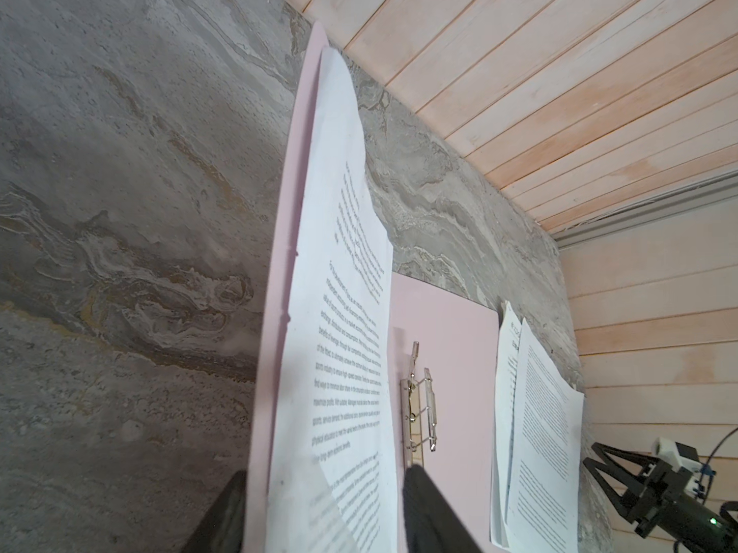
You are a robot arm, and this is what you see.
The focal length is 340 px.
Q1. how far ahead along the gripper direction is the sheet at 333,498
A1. The forward offset of the sheet at 333,498 from the gripper's fingertips along the tool axis is 2.1cm.

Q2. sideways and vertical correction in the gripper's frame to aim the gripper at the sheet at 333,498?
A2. To center the sheet at 333,498 on the tool axis, the gripper moves 0.3cm to the right and 3.6cm down.

